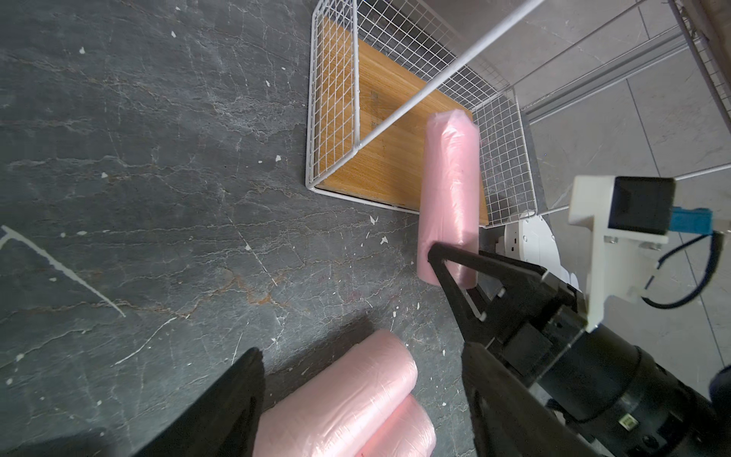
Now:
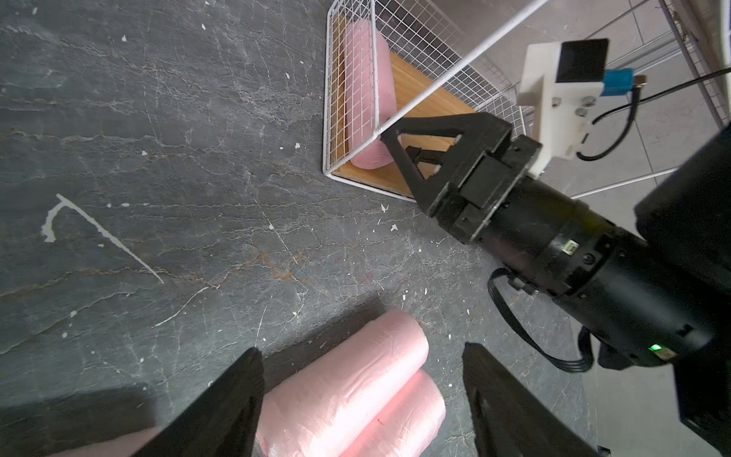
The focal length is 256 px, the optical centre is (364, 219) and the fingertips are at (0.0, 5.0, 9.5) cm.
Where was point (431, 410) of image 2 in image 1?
[420, 440]
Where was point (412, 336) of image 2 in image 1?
[399, 362]
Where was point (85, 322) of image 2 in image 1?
[33, 366]
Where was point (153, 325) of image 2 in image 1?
[113, 363]
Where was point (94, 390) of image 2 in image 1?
[43, 441]
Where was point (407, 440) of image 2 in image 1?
out of view
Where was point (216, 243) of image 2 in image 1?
[185, 268]
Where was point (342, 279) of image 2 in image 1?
[326, 299]
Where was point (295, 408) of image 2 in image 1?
[266, 451]
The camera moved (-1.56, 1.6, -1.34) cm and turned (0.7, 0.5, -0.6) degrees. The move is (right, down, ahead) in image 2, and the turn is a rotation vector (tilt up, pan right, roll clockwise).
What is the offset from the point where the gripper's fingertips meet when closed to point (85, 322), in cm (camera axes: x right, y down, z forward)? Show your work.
Match in image 1: (33, 366)
Lens distortion: small
With the camera's turn undone = (33, 366) rotated by (-0.7, -0.5, 0.6) degrees = (23, 368)
Disparity in x = 23 − 85 = -62 px
Pixels from centre = 23 − 364 = -341 px
Depth = (focal length × move right − pixels from centre × move ahead) ÷ disparity = (256 × (-1.56) − (-341) × (-1.34)) ÷ (-62) = (-399.36 − 456.94) ÷ (-62) = -856.3 ÷ (-62) = 13.8 cm
Right of the camera ≈ -15.1 cm
Down from the camera ≈ 5.3 cm
From the fingertips = (right, down, depth) − fingertips = (-15.1, 5.3, 13.8) − (0.0, 5.0, 9.5) = (-15.1, 0.3, 4.3) cm
Would the fingertips close on that exact spot? no
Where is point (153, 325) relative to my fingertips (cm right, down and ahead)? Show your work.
Match in image 1: (113, 363)
Lens distortion: small
With the camera's turn undone = (113, 363) rotated by (-0.7, -0.5, 0.6) degrees = (105, 366)
Disparity in x = 105 − 153 = -48 px
Pixels from centre = 105 − 364 = -259 px
Depth = (focal length × move right − pixels from centre × move ahead) ÷ disparity = (256 × (-1.56) − (-259) × (-1.34)) ÷ (-48) = (-399.36 − 347.06) ÷ (-48) = -746.42 ÷ (-48) = 15.6 cm
Right of the camera ≈ -12.9 cm
Down from the camera ≈ 6.0 cm
From the fingertips = (right, down, depth) − fingertips = (-12.9, 6.0, 15.6) − (0.0, 5.0, 9.5) = (-12.9, 1.0, 6.1) cm
Would the fingertips close on that exact spot? no
